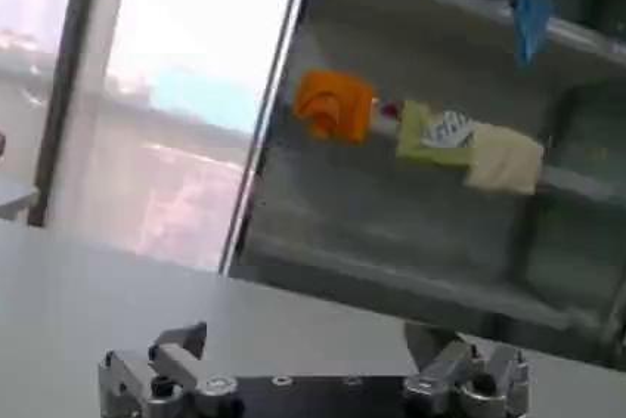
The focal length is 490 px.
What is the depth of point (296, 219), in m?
1.495
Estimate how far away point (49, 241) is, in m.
0.595
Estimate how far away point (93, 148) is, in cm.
172.3
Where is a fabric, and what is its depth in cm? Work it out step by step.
Location: (334, 96)
Edges: (296, 99), (369, 113)
Size in the image = √((369 − 296)² + (113 − 99)²) = 74 px
Actual size ≈ 17.5 cm
Distance = focal length × actual size ÷ size in the image = 490 × 17.5 ÷ 74 = 115.9 cm
